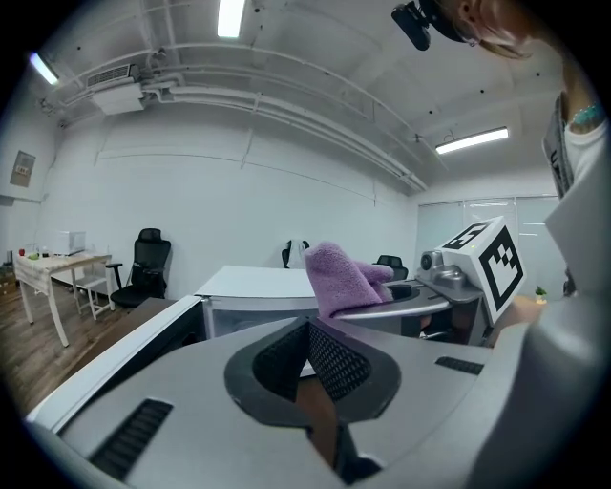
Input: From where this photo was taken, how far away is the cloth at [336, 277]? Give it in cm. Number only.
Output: 12.3
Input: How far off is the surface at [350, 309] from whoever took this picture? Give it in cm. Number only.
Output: 12.1
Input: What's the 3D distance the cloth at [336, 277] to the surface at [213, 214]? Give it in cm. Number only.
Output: 201.8
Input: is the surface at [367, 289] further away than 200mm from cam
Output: No.
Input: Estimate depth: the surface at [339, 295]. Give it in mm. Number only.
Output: 123
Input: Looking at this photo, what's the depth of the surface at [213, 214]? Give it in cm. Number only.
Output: 166.6
